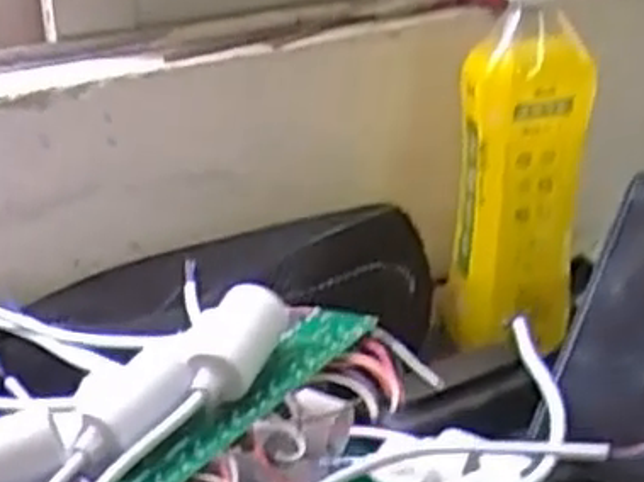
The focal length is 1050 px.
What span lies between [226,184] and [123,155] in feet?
0.224

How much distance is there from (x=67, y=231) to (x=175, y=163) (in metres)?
0.077

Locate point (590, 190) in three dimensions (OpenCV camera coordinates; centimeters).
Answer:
(17.9, -3.3, 78.3)

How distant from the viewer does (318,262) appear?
2.046ft

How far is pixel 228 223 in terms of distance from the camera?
25.30 inches

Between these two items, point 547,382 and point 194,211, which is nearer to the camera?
point 547,382

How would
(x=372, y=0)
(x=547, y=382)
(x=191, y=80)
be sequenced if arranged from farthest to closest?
(x=372, y=0) → (x=191, y=80) → (x=547, y=382)

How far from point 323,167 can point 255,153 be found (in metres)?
0.043

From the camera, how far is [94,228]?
0.615 meters

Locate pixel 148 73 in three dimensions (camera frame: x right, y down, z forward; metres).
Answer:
(-0.101, -0.097, 0.607)

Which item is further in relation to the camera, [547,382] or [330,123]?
[330,123]

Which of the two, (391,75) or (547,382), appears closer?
(547,382)

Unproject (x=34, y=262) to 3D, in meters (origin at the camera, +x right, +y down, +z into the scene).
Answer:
(-0.168, 0.011, 0.595)

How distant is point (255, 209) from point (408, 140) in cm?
10.0

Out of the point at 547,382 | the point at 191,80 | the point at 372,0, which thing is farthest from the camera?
the point at 372,0

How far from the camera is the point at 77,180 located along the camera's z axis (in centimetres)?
60.2

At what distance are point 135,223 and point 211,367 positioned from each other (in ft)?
0.778

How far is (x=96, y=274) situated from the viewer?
0.616 m

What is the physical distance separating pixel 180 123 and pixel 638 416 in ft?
0.961

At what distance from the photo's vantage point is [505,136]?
23.50 inches

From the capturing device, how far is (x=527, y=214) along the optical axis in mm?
618

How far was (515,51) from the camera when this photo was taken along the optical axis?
0.597m

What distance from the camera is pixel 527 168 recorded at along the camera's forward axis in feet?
1.974
